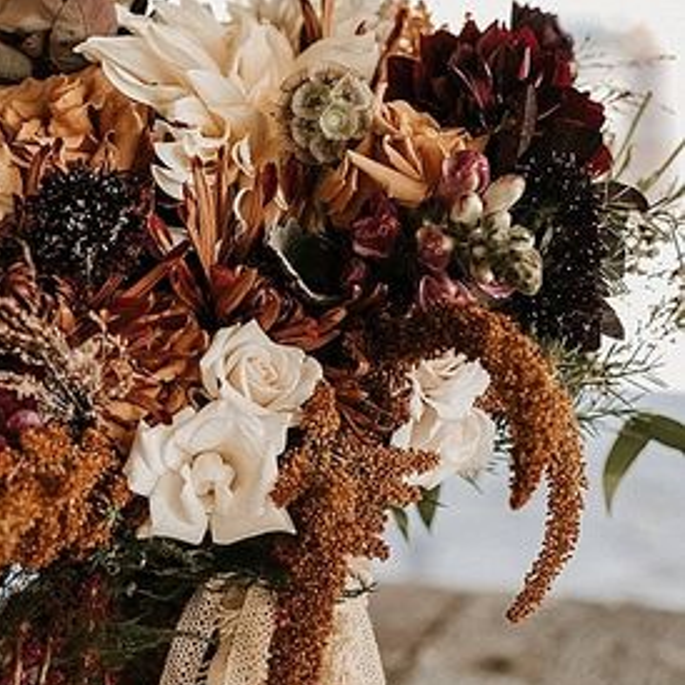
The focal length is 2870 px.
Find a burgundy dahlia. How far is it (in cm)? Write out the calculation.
Pixel: (506, 91)
Edges: (391, 58), (601, 128)
Size in pixels = √((601 - 391)² + (128 - 58)²) = 221 px
Actual size ≈ 7.7 cm
Depth = focal length × actual size / size in pixels = 2870 × 7.7 / 221 = 100.0 cm
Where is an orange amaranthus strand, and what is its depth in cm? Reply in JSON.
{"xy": [313, 591], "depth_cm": 96.7}
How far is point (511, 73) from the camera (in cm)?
99.6
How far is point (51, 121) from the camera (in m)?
1.00
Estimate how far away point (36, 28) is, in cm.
101.2
